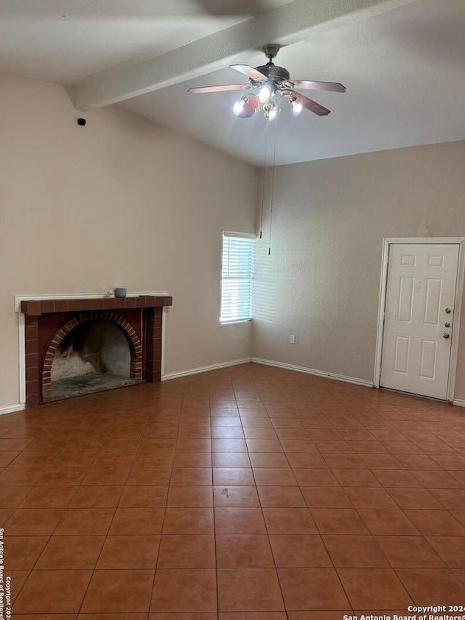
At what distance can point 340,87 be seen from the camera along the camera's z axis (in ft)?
8.78

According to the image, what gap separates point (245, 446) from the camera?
3.60 meters

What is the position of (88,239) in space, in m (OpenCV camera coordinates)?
(-1.52, -0.74, 4.60)

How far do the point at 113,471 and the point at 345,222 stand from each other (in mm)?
4106

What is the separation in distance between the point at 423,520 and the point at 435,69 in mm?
3157

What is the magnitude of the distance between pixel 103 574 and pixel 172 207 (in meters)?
4.17

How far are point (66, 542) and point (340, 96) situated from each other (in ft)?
13.0

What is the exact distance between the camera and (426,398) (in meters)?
5.07

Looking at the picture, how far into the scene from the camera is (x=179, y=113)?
4.70 metres

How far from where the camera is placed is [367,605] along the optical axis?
195 cm

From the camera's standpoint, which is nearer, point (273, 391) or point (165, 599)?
point (165, 599)

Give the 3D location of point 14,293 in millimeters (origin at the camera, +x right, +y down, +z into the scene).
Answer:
(-2033, -158, 4079)

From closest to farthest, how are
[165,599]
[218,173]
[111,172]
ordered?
[165,599] < [111,172] < [218,173]

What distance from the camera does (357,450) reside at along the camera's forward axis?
3.60 metres

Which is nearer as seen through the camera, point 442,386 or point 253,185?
point 442,386

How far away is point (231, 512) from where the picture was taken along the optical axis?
2.64 metres

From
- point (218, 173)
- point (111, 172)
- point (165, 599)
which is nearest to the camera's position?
point (165, 599)

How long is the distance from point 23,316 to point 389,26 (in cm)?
379

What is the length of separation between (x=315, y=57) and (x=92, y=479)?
3.45 m

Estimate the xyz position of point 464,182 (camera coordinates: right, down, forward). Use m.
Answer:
(2.49, -1.37, 4.68)

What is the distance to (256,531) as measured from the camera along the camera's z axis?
2.46 meters

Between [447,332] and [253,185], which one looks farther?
[253,185]

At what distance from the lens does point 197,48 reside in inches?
128
